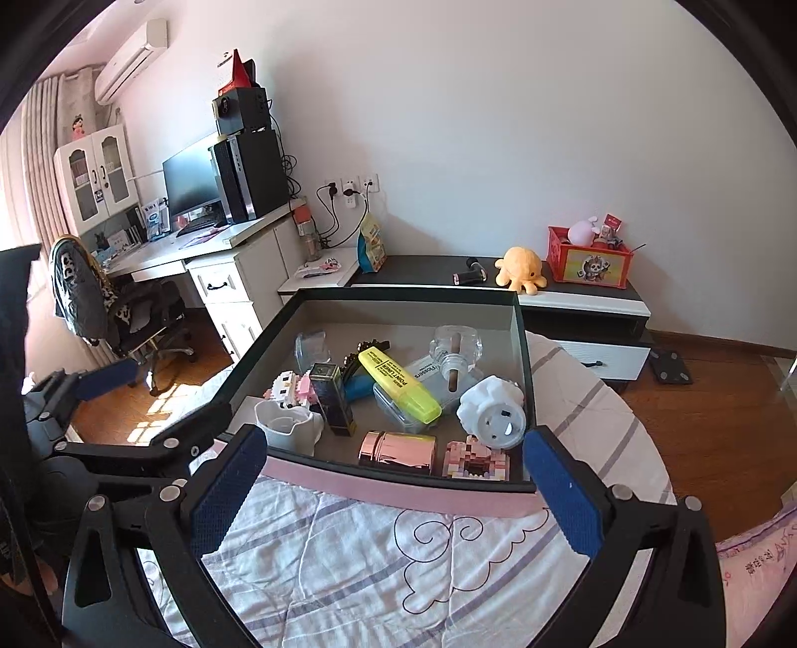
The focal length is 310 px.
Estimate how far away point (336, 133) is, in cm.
108.8
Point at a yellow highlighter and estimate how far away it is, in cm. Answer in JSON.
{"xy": [413, 399], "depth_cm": 23.5}
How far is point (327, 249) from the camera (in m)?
1.419
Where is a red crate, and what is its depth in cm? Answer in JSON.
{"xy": [593, 266], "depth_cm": 97.2}
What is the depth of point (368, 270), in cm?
126.8
